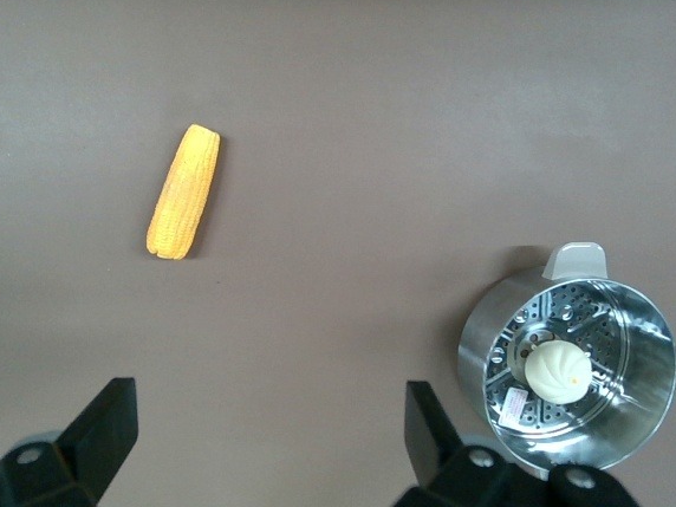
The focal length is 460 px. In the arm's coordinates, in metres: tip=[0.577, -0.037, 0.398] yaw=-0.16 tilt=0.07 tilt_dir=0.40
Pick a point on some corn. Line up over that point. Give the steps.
Corn: at (182, 199)
Spot straight below the gripper: (273, 248)
Gap right in the picture ≈ -0.099 m
Gap up in the picture ≈ 0.063 m
Picture right, in the arm's axes = (cos(yaw), sin(yaw)) = (cos(-0.16), sin(-0.16)) = (0.987, -0.159)
Picture up, in the arm's axes = (-sin(yaw), cos(yaw)) = (0.159, 0.987)
Move = gap right × picture right + gap up × picture up = -0.099 × (0.987, -0.159) + 0.063 × (0.159, 0.987) = (-0.088, 0.078) m
Target = tip + move = (0.577, -0.037) + (-0.088, 0.078) = (0.489, 0.041) m
Distance to move = √((-0.088)² + 0.078²) = 0.118 m
Lined up before moving (within 0.02 m)? 0.118 ≥ 0.02, so no
